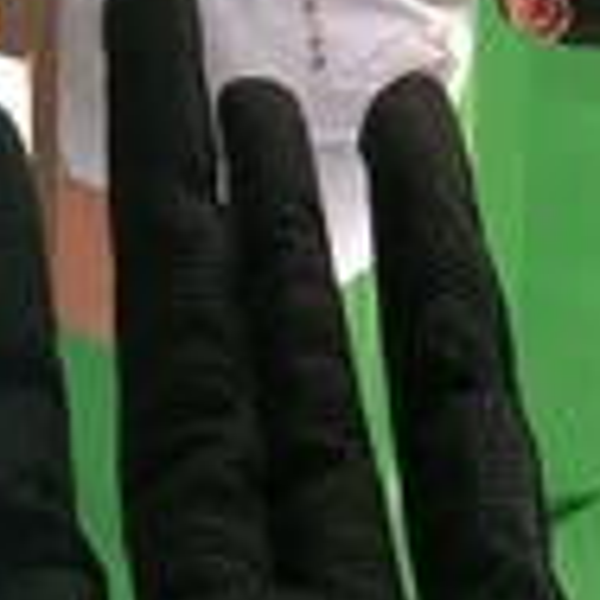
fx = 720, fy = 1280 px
The point at (47, 15) has a depth from the camera of 0.46 metres.
When the point at (15, 28) and the point at (590, 258) are compared by camera distance, the farther is the point at (590, 258).
Depth-wise, the point at (596, 290) exceeds the point at (47, 79) by 0.93 metres.
The direct distance between the point at (15, 28) and the point at (47, 79) works out to 0.06 metres.
The scene depth at the point at (545, 284) is 1.40 metres.
Measured from the camera, the point at (539, 175) is 1.38 metres away.
